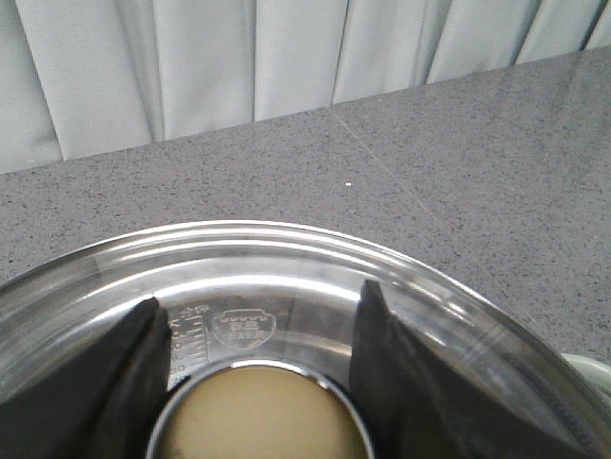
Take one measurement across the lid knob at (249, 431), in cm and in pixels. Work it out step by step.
Actual size ≈ 3.9 cm
Edge pixels: (153, 431), (367, 431)
Size in the image = 367 - 153 = 214 px
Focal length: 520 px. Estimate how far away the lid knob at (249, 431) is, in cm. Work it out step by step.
Depth = focal length · actual size / size in the image = 520 · 3.9 / 214 = 9.5 cm
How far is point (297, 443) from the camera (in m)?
0.093
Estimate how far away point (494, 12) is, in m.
0.581
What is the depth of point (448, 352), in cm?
19.4
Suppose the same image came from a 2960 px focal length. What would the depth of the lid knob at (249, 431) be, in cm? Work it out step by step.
Depth = focal length · actual size / size in the image = 2960 · 3.9 / 214 = 53.9 cm
